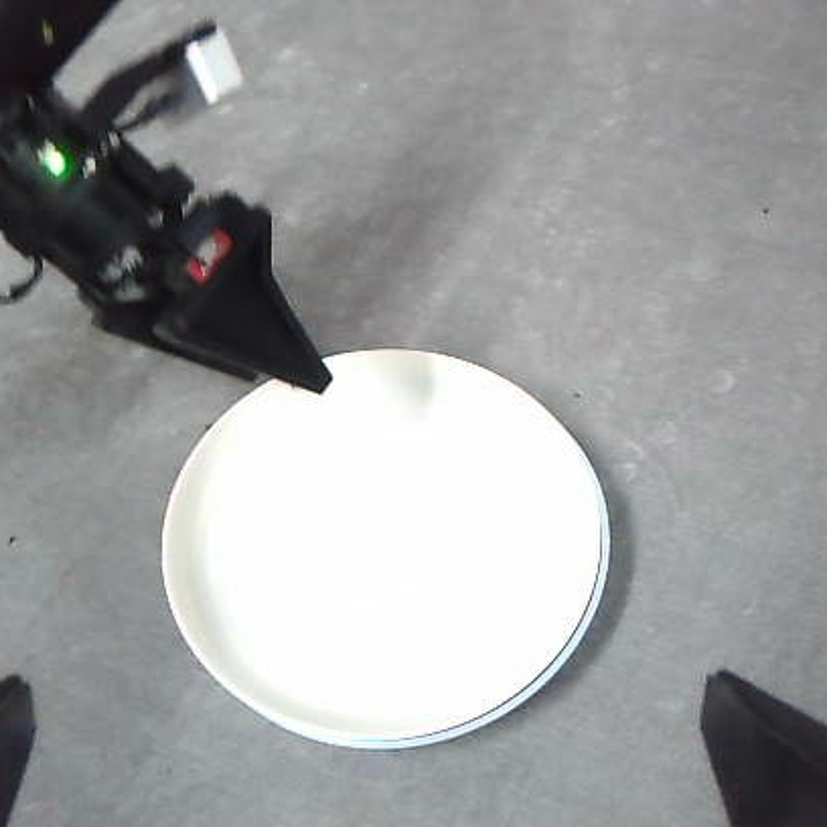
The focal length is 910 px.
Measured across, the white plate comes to 20cm.
